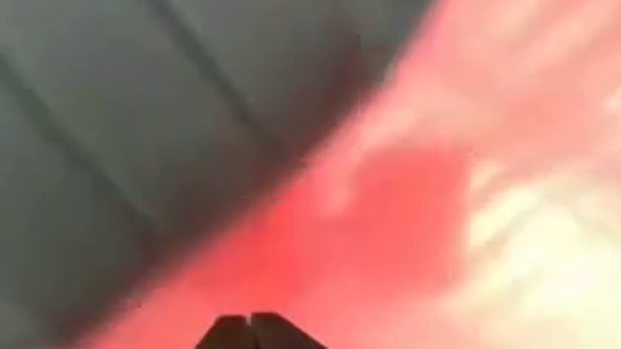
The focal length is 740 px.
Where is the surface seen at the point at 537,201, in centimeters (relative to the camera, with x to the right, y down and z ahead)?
(4.7, 0.6, 16.7)

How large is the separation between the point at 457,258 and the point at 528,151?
2.7 centimetres

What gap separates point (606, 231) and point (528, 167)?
0.022 meters

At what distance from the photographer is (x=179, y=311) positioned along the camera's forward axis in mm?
160

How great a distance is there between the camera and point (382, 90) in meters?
0.160

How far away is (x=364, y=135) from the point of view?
161 millimetres

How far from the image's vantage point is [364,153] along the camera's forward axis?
16.2cm

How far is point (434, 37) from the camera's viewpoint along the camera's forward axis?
16.0cm

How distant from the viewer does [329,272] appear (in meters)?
0.163

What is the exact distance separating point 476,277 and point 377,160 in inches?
1.32

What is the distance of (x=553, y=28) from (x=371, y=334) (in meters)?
0.074

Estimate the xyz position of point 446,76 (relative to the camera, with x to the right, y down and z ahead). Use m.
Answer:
(0.027, -0.020, 0.161)

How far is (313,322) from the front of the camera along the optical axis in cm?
16.4

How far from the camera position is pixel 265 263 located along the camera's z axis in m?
0.161

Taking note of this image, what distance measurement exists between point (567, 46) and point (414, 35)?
0.031m

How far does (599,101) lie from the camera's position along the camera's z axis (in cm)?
16.5

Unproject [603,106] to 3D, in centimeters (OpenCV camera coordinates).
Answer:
(5.9, -1.4, 16.5)

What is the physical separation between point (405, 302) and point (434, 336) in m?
0.010
